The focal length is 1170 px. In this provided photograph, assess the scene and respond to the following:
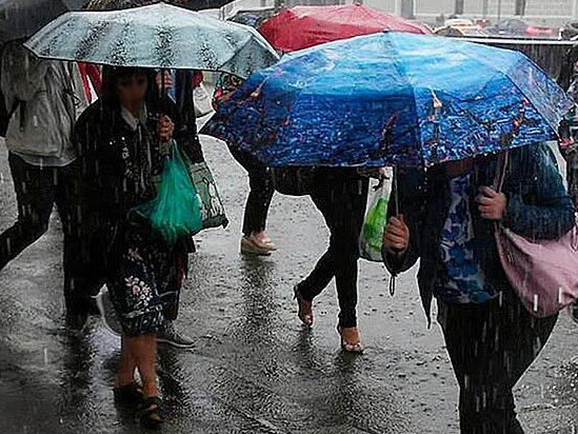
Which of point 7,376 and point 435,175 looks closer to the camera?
point 435,175

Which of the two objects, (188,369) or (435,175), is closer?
(435,175)

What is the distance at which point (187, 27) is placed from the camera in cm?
530

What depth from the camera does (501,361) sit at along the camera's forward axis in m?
4.08

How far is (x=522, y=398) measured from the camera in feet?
19.6

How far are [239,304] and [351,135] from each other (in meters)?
4.11

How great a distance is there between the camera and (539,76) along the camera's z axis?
13.4 ft

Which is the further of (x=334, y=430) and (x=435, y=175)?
(x=334, y=430)

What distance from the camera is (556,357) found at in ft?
21.9

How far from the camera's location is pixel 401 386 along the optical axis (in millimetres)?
6150

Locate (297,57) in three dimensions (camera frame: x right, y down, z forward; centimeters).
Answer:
(3, -57, 421)

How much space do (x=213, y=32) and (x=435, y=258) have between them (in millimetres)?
1801

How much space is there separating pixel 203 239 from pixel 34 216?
2878 millimetres

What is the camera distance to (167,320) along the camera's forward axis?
248 inches

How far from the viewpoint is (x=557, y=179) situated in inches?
161

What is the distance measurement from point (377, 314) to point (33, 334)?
2.20 metres

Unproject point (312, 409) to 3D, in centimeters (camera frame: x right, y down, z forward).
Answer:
(11, 95, 575)

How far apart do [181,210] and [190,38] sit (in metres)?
0.79

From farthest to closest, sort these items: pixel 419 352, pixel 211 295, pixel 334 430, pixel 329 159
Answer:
pixel 211 295, pixel 419 352, pixel 334 430, pixel 329 159

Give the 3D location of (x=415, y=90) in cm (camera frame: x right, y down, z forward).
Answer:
(40, -40, 369)

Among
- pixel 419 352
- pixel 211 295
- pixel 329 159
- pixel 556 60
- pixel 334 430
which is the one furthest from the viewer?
pixel 556 60

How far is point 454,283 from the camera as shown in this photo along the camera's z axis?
13.4 ft

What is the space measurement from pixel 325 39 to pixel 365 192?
1.18 metres
